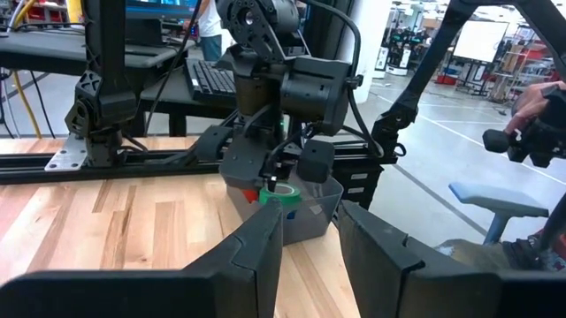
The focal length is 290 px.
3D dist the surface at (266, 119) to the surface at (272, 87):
3.9 cm.
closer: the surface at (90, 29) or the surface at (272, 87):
The surface at (272, 87).
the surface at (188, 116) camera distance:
82.0 cm.
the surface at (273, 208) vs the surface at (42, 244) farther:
The surface at (42, 244).
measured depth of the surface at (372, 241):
7.3 cm.
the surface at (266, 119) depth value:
33.5 cm.
